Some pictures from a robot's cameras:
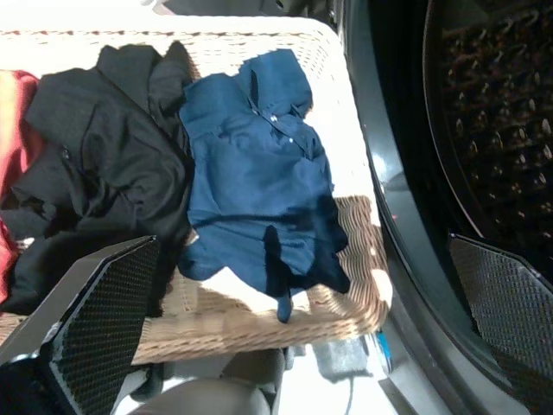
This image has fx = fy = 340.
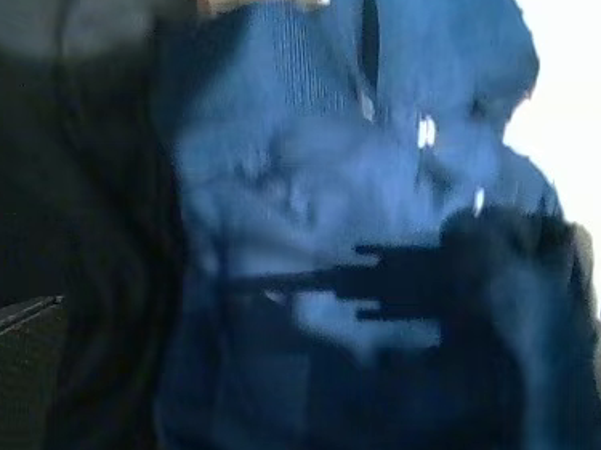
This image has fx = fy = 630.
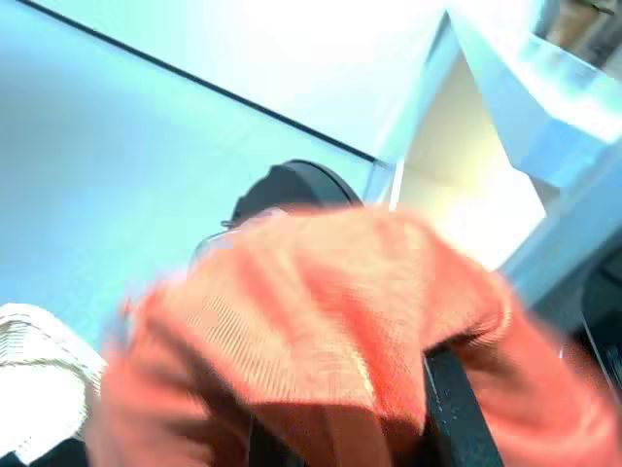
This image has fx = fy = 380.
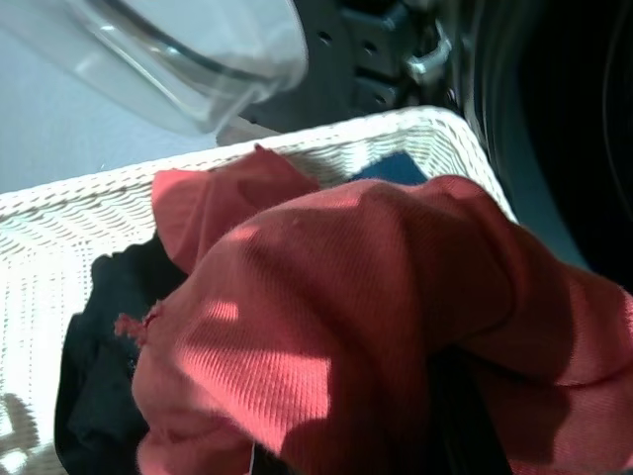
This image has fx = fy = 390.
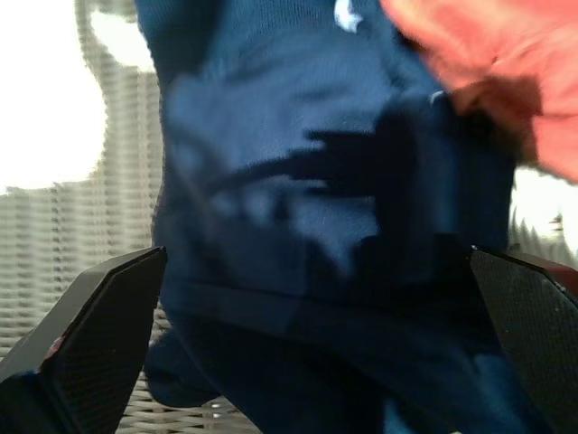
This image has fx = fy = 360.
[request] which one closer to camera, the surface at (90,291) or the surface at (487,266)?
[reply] The surface at (90,291).
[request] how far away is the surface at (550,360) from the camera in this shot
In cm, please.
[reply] 7.6 cm.
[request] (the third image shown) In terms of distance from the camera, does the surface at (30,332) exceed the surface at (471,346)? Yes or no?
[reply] Yes.
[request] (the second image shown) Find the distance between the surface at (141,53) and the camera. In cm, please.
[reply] 21.2 cm.
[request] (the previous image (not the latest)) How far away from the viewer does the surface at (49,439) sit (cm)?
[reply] 30.0 cm.
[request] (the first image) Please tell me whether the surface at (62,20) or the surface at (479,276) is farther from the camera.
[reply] The surface at (62,20).
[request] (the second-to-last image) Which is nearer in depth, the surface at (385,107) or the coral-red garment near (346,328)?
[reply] The coral-red garment near (346,328).
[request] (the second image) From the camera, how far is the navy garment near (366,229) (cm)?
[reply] 19.8 cm.
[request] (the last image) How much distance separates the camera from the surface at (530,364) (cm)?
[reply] 8.1 cm.
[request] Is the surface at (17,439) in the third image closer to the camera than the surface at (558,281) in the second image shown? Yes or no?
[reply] No.
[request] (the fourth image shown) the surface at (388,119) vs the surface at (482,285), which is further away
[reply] The surface at (388,119).
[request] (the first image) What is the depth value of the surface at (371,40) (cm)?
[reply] 28.5 cm.
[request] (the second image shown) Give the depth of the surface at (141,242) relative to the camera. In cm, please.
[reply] 20.3 cm.
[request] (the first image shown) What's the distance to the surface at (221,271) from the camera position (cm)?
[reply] 34.3 cm.
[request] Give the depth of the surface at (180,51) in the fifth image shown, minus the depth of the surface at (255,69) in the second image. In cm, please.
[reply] -7.2 cm.
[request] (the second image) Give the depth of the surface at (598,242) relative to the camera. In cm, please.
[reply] 19.1 cm.
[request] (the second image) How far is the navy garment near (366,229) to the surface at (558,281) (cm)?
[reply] 6.0 cm.
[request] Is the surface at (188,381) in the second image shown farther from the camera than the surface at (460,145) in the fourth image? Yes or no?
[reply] No.
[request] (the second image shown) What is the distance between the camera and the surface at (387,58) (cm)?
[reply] 21.4 cm.
